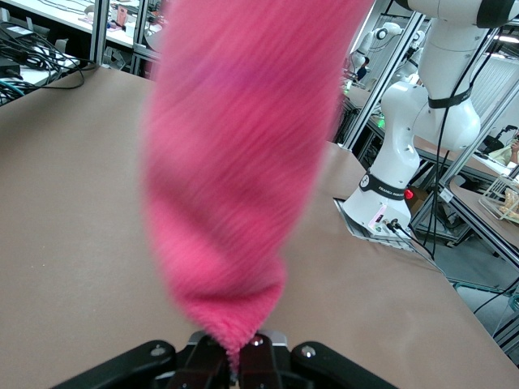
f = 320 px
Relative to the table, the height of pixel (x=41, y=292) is 0 cm.
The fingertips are 28 cm off the table.
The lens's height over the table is 41 cm.
